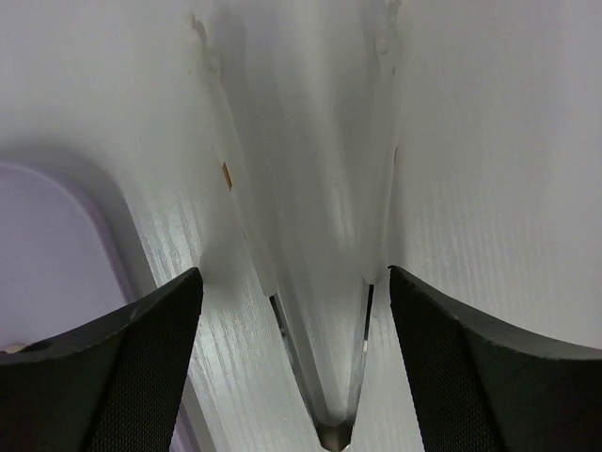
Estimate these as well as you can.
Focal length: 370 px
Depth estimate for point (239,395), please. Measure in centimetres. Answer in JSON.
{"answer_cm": 16.5}
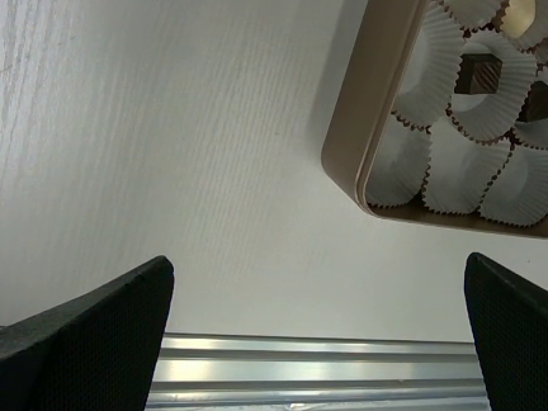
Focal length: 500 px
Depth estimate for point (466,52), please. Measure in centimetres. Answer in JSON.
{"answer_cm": 32.0}
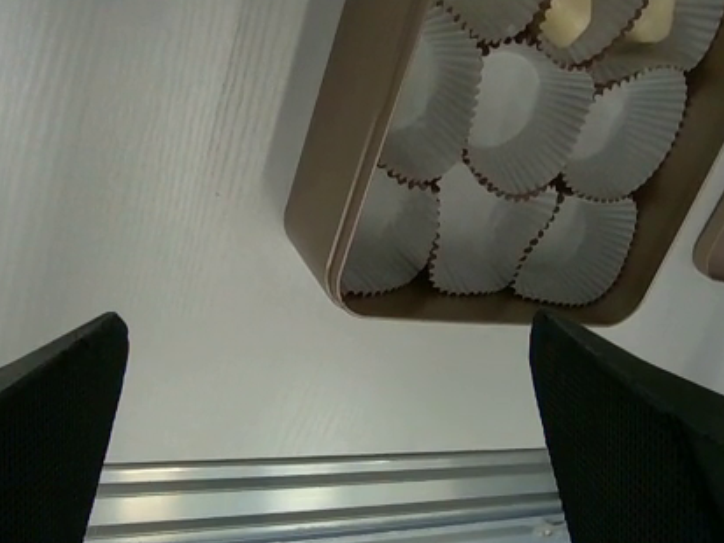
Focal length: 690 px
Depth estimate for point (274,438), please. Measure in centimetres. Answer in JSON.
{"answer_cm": 38.7}
